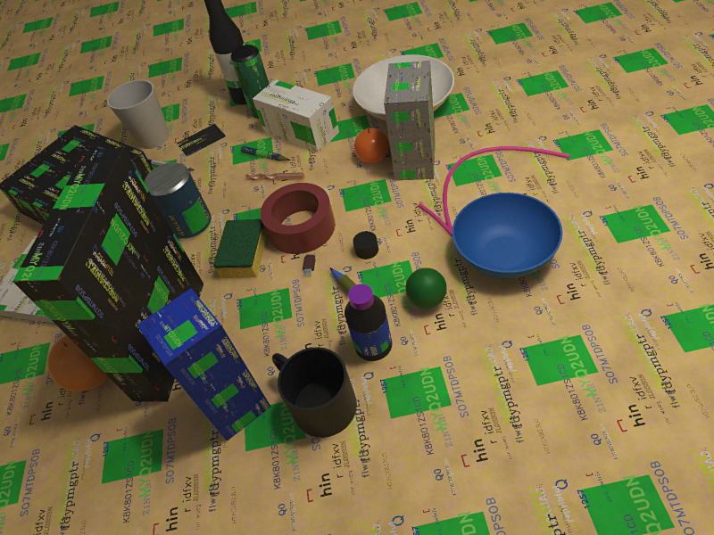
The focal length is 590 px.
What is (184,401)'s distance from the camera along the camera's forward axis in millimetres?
794

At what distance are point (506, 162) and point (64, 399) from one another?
767 millimetres

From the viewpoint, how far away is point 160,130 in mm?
1144

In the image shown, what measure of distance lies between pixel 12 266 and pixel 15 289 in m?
0.057

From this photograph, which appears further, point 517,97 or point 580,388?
point 517,97

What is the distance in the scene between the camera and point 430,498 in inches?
26.23

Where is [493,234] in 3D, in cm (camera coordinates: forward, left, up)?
(88.5, -20.4, 4.9)

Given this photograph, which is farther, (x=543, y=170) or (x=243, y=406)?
(x=543, y=170)

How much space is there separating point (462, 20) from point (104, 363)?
101.1 centimetres

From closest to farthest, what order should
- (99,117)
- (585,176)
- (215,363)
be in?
(215,363), (585,176), (99,117)

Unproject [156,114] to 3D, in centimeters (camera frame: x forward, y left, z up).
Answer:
(112.0, 38.0, 29.0)

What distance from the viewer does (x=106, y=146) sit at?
3.506 feet

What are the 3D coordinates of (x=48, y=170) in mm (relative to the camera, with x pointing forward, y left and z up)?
(1050, 549, 172)

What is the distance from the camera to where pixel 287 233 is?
89.4 cm

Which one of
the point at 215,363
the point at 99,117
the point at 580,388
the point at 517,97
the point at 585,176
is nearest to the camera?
the point at 215,363

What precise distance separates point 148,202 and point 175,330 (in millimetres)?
220

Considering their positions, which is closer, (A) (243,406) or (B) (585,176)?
(A) (243,406)

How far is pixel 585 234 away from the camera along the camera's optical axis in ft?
2.840

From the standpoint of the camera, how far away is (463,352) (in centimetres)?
77.5

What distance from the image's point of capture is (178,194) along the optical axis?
915mm

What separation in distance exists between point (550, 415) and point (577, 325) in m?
0.135

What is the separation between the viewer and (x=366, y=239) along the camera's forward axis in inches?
35.18

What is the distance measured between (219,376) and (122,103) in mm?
711
